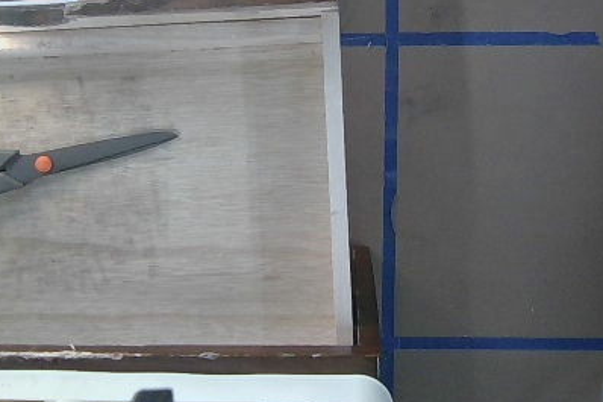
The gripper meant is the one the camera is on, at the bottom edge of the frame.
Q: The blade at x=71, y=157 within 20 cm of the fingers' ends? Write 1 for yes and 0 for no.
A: 0
